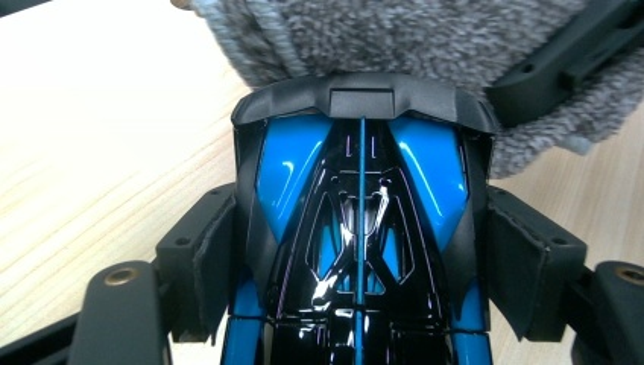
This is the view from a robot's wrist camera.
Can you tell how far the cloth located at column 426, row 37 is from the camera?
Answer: Approximately 0.09 meters
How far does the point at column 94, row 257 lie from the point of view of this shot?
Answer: Approximately 0.17 meters
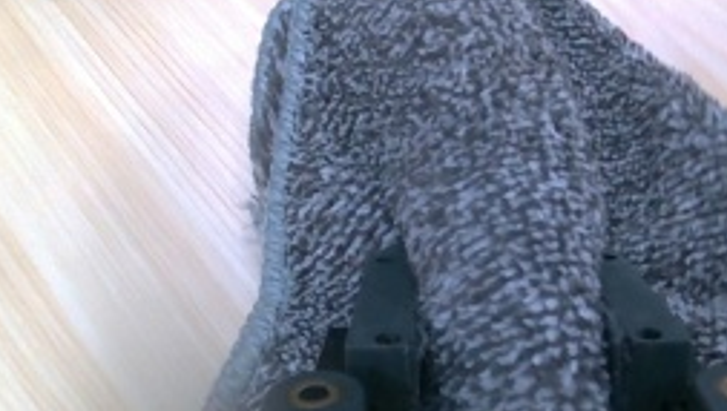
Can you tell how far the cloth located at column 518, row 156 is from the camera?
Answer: Approximately 0.09 meters
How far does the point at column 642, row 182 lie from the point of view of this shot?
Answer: Approximately 0.12 meters
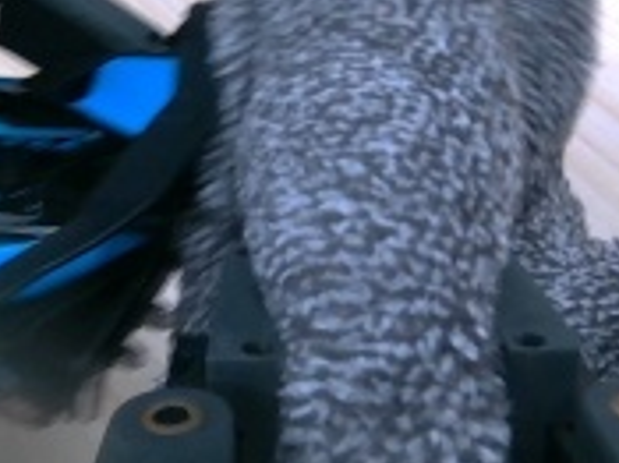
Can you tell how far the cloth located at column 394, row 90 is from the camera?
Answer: Approximately 0.08 meters
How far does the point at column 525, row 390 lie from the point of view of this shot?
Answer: Approximately 0.07 meters
